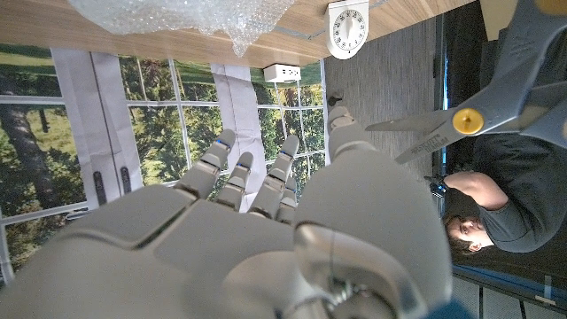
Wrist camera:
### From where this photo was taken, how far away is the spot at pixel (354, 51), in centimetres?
40cm

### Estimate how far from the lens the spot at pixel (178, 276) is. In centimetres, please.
5cm

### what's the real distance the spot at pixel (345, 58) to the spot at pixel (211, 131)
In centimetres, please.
42cm

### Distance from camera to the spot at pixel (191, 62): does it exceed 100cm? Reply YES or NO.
NO

